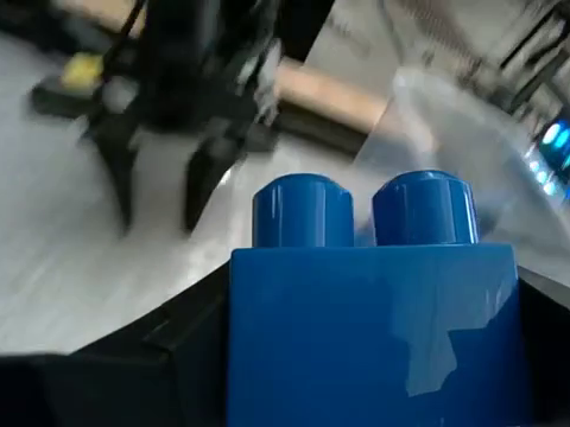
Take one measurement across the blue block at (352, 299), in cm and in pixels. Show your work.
True size ≈ 5.9 cm
Opposite edges: (230, 299), (518, 299)
Size in the image = 518 − 230 = 288 px
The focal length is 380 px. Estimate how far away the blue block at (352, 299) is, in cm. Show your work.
Depth = focal length × true size ÷ size in the image = 380 × 5.9 ÷ 288 = 7.8 cm
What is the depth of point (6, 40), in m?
0.372
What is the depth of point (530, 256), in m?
0.420
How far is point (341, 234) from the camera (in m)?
0.087
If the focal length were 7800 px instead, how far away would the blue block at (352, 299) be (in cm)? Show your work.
Depth = focal length × true size ÷ size in the image = 7800 × 5.9 ÷ 288 = 159.8 cm
